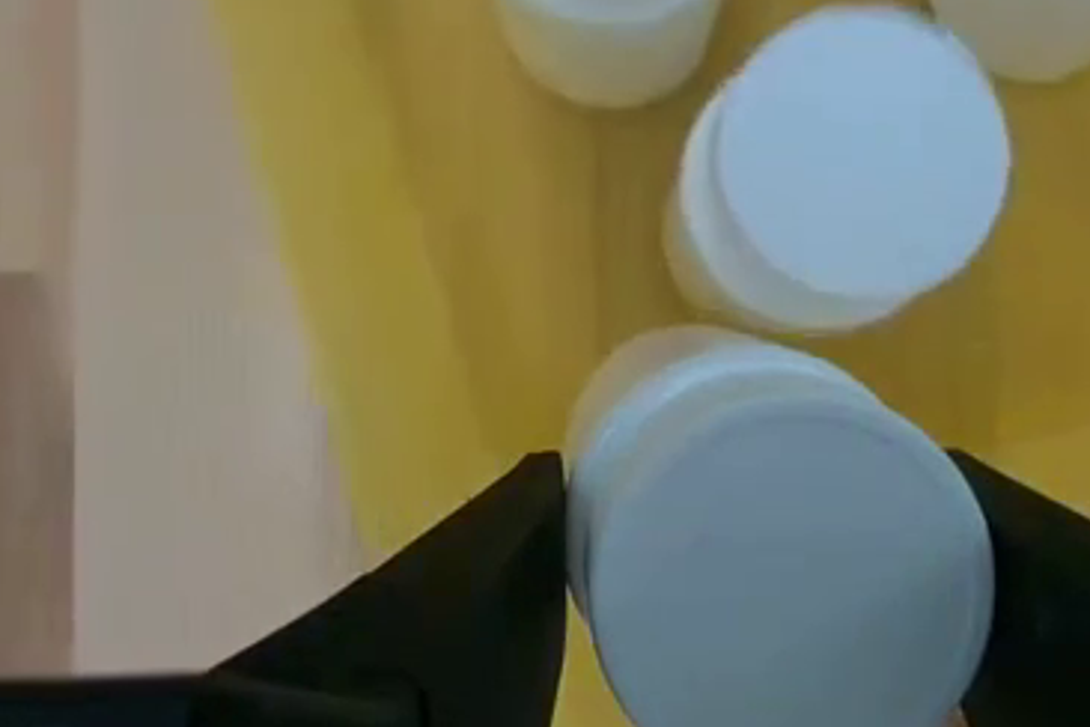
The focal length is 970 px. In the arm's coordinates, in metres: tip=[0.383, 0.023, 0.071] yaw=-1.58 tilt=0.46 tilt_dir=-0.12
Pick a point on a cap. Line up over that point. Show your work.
Cap: pixel (612, 528)
Going straight down, the gripper lands at: (758, 501)
Error right in the picture ≈ -0.016 m
Error up in the picture ≈ 0.000 m
Picture right, in the arm's axes = (cos(yaw), sin(yaw)) = (cos(-1.58), sin(-1.58)) = (-0.009, -1.000)
Picture up, in the arm's axes = (-sin(yaw), cos(yaw)) = (1.000, -0.009)
Move = error right × picture right + error up × picture up = -0.016 × (-0.009, -1.000) + 0.000 × (1.000, -0.009) = (0.000, 0.016) m
Target = tip + move = (0.383, 0.023) + (0.000, 0.016) = (0.383, 0.039) m
Distance to move = √(0.000² + 0.016²) = 0.016 m
Lined up already (within 0.02 m)? 0.016 < 0.02, so yes
